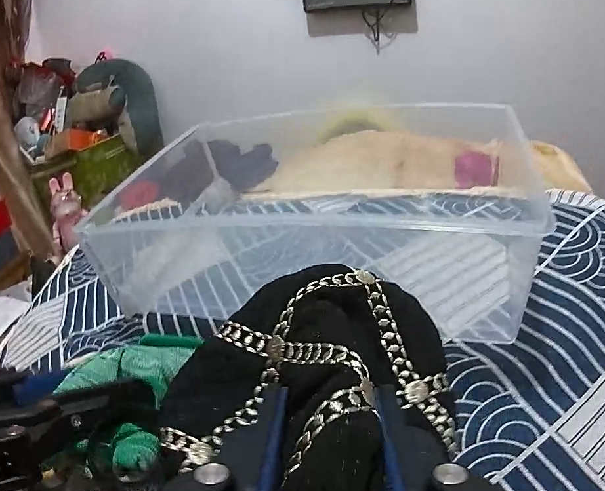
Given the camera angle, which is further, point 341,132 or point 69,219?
point 69,219

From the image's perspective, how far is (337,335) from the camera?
0.419ft

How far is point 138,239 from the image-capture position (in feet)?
0.690

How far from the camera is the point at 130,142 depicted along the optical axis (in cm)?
164.6

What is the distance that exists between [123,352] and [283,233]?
98 mm

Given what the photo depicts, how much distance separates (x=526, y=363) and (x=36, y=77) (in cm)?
221.3

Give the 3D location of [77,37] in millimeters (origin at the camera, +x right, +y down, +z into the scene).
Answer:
(-1157, -1110, 1663)

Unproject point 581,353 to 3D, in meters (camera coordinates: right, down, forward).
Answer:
(0.136, 0.048, 0.158)

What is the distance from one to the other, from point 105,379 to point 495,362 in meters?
0.185

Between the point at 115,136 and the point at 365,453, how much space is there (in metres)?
1.795

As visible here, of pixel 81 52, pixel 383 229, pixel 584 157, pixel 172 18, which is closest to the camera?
pixel 383 229

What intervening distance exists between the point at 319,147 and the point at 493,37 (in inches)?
53.47

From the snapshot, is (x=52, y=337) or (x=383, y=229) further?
(x=52, y=337)

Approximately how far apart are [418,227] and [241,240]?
8.1cm

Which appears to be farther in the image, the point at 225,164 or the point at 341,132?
the point at 225,164

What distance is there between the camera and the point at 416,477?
0.071 m

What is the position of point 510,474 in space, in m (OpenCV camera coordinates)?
(0.084, 0.090, 0.129)

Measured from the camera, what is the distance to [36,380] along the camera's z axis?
16.0 centimetres

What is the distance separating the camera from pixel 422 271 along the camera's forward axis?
0.545ft

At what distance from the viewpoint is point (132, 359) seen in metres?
0.178

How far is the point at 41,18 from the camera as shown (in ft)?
5.378

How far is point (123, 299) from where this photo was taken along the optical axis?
0.259m

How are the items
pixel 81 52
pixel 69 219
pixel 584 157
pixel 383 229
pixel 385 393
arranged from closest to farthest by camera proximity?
pixel 385 393 → pixel 383 229 → pixel 69 219 → pixel 584 157 → pixel 81 52
